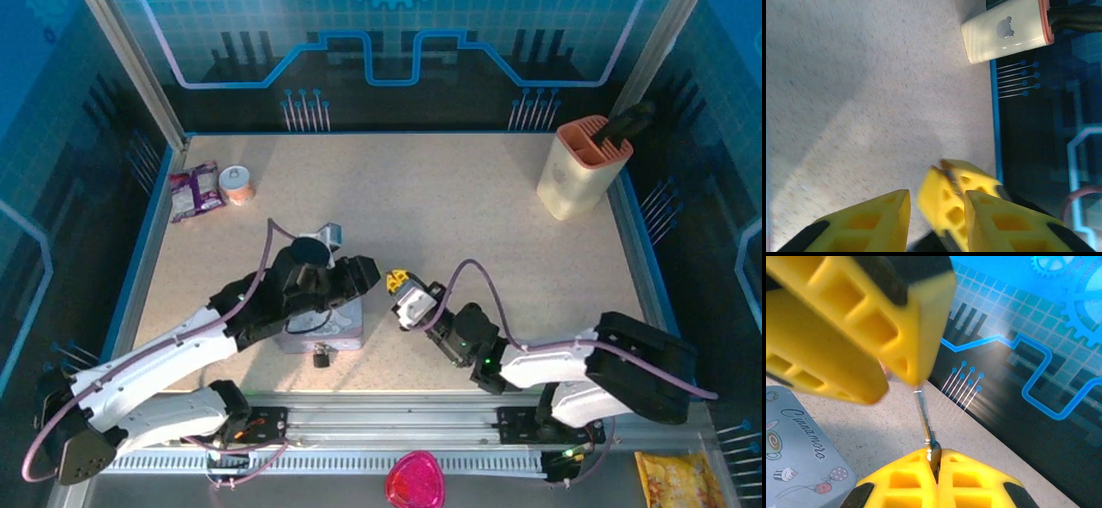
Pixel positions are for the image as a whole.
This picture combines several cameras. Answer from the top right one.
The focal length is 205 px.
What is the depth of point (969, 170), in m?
0.13
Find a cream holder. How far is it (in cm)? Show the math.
Location: (1005, 31)
Edges: (964, 39), (1046, 18)
Span in pixels = √((1046 − 964)² + (39 − 18)²) = 85 px
Real span ≈ 20.5 cm
Depth = focal length × real span / span in pixels = 205 × 20.5 / 85 = 49.4 cm
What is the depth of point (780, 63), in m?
0.24
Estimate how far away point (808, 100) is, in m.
0.26
